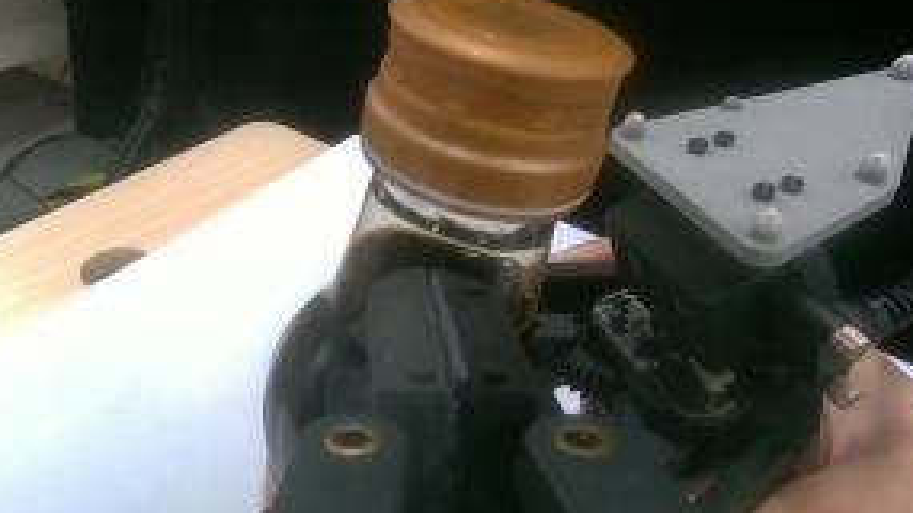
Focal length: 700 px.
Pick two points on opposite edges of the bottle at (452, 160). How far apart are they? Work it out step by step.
True span ≈ 3.7 cm
Edges: (364, 137), (584, 195)
Span in the image = √((584 − 364)² + (195 − 137)²) = 228 px
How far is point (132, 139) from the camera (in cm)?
144.4
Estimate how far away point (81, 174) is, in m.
1.67
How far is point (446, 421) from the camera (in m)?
0.08
